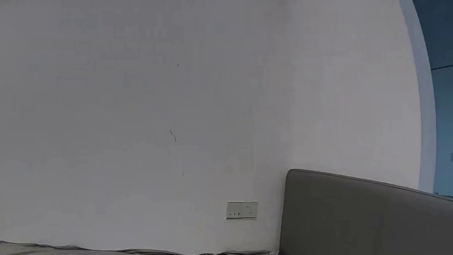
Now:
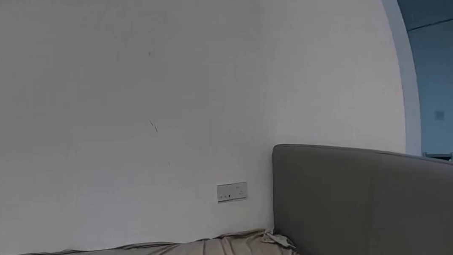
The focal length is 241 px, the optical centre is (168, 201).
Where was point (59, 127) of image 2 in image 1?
[80, 124]
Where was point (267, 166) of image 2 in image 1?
[280, 189]
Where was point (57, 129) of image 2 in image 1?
[78, 126]
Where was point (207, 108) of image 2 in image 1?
[227, 125]
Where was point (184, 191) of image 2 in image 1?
[195, 203]
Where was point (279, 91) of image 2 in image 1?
[300, 116]
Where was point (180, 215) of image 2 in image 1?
[188, 227]
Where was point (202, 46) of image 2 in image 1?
[230, 63]
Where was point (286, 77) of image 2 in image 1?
[308, 103]
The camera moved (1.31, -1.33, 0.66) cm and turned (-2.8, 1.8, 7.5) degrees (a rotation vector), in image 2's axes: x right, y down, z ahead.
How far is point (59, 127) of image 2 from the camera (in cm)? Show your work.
In image 1: (80, 124)
Lens distortion: too large to triangulate
Depth by eye ~ 117.5 cm
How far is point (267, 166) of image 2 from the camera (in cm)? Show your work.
In image 1: (280, 189)
Lens distortion: too large to triangulate
Depth by eye ~ 129.2 cm
